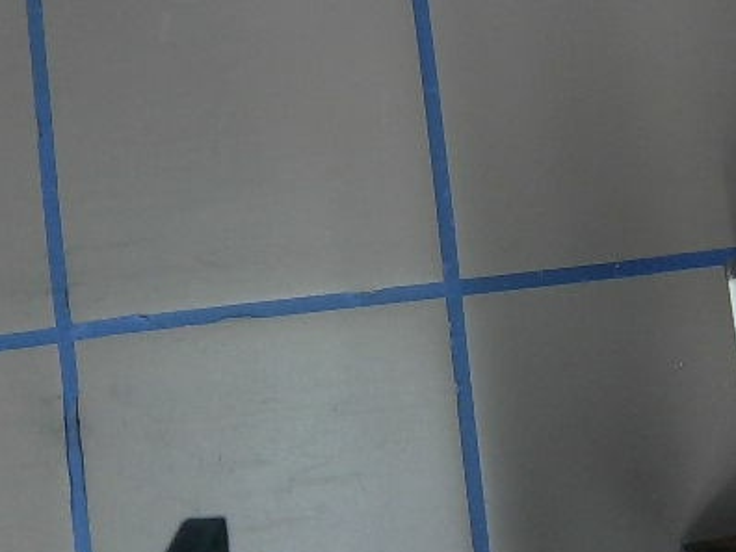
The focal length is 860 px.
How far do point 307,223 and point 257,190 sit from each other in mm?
37

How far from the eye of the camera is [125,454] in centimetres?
54.3

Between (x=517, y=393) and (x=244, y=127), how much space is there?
233 mm

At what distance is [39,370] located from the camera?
0.548 metres

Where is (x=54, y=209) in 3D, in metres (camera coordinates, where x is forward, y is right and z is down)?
(0.546, -0.194, -0.042)

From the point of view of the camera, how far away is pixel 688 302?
0.505 metres

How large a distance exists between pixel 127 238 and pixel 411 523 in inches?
9.66

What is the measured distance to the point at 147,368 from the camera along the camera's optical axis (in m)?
0.541

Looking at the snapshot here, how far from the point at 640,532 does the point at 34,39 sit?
18.84 inches

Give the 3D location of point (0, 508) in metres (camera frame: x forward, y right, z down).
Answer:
(0.552, -0.224, 0.142)

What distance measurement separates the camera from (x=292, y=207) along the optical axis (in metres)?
0.530

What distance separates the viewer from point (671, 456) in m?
0.508

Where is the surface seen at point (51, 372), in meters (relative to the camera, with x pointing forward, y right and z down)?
(0.548, -0.194, 0.059)

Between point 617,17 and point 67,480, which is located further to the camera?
point 67,480

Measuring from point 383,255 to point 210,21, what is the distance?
18.2 centimetres

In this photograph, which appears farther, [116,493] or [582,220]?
[116,493]

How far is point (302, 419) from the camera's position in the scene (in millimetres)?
531

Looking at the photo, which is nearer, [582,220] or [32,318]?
[582,220]

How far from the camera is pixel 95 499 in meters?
0.546

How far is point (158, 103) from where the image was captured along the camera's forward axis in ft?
1.765

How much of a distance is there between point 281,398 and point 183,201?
0.135 meters
